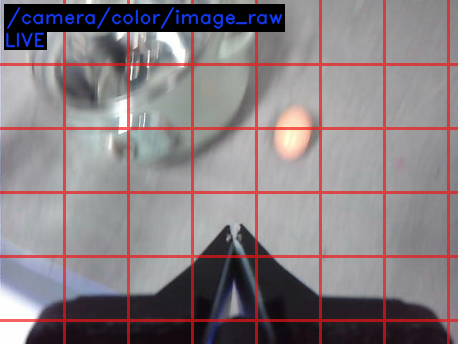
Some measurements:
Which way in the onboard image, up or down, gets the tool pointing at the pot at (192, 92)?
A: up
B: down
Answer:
A
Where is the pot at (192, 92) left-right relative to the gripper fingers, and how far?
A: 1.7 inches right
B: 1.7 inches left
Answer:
B
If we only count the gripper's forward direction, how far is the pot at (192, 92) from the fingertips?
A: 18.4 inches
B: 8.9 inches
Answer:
B
